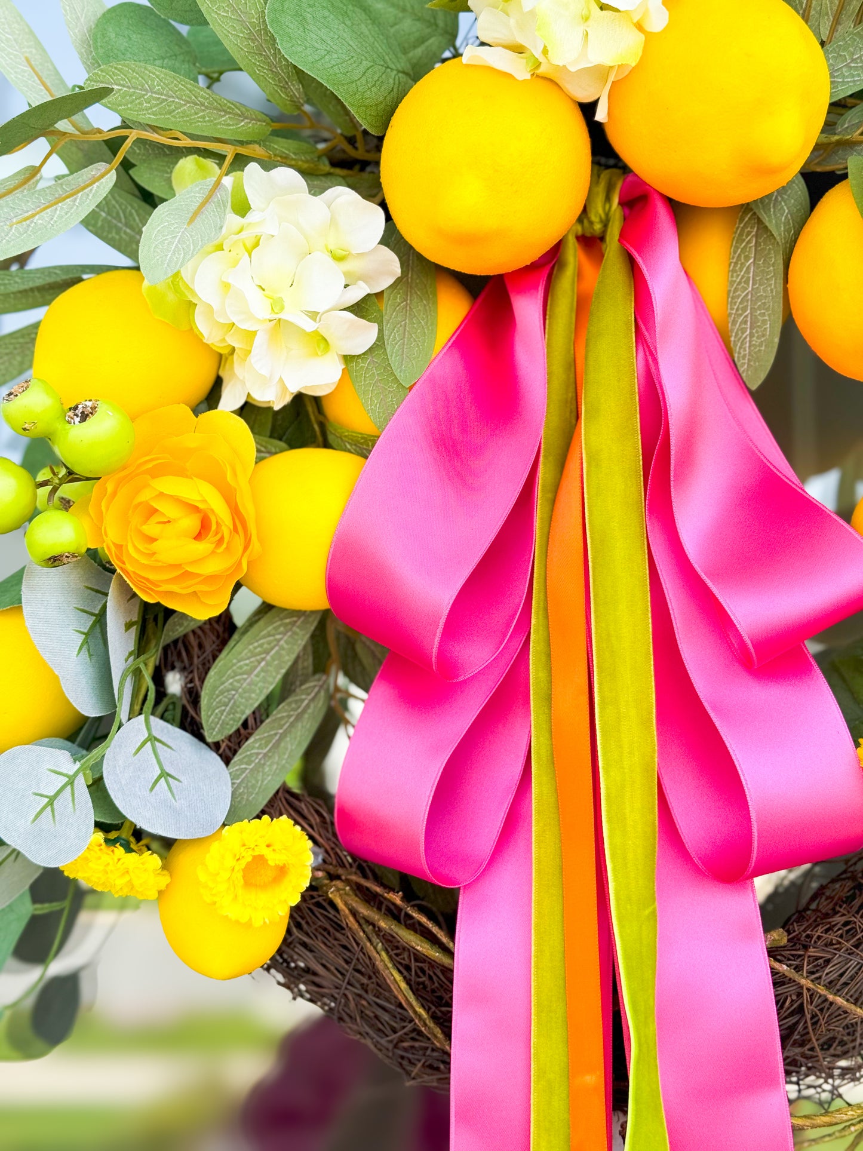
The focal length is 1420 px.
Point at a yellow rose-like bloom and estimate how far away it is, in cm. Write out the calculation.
Pixel: (182, 510)
Edges: (175, 607), (189, 409)
Apparent size = sqrt((189 - 175)**2 + (607 - 409)**2) = 198 px
Physical size ~ 6.0 cm
Distance = focal length * physical size / apparent size = 1420 * 6.0 / 198 = 43.0 cm
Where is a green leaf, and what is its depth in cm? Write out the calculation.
Pixel: (175, 103)
Edges: (90, 75), (267, 130)
Apparent size = sqrt((267 - 90)**2 + (130 - 75)**2) = 185 px
Physical size ~ 5.6 cm
Distance = focal length * physical size / apparent size = 1420 * 5.6 / 185 = 43.0 cm
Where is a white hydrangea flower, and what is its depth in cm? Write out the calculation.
Pixel: (289, 288)
Edges: (232, 410), (330, 189)
Apparent size = sqrt((330 - 232)**2 + (410 - 189)**2) = 242 px
Physical size ~ 7.5 cm
Distance = focal length * physical size / apparent size = 1420 * 7.5 / 242 = 44.0 cm
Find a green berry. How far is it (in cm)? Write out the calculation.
Pixel: (94, 438)
Edges: (58, 451), (131, 423)
Apparent size = sqrt((131 - 58)**2 + (451 - 423)**2) = 78 px
Physical size ~ 2.3 cm
Distance = focal length * physical size / apparent size = 1420 * 2.3 / 78 = 41.9 cm
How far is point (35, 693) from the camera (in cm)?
47.5
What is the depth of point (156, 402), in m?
0.45
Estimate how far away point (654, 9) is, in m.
0.40
